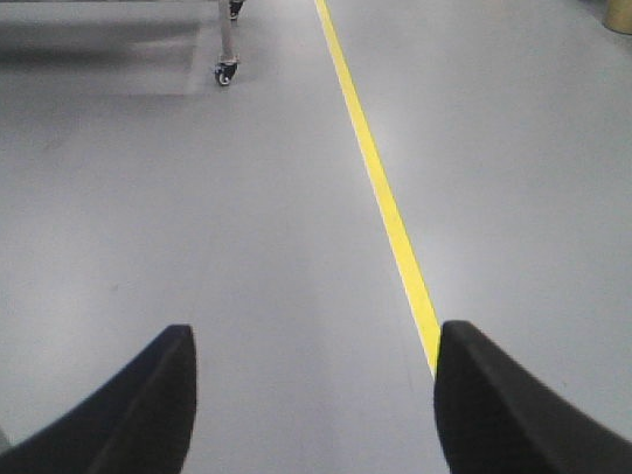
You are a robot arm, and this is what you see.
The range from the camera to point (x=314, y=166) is 1.91 metres.
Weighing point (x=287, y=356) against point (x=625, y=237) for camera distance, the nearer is point (x=287, y=356).
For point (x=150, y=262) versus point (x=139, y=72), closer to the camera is point (x=150, y=262).
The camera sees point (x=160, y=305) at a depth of 1.44 metres.
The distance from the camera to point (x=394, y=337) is 1.37 metres.
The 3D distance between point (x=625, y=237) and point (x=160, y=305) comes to 1.30 metres.
